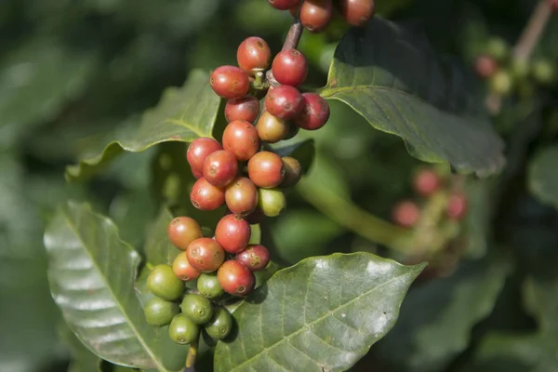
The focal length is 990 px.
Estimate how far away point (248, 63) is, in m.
0.390
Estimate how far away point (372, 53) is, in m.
0.418
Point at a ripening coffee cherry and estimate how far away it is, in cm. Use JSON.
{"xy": [241, 139], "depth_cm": 37.6}
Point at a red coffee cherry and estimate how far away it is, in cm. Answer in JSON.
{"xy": [232, 233], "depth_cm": 37.7}
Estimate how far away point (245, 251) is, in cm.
38.6
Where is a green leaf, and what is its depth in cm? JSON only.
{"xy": [414, 98], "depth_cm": 43.9}
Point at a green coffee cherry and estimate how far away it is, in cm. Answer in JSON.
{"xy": [165, 283], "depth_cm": 38.7}
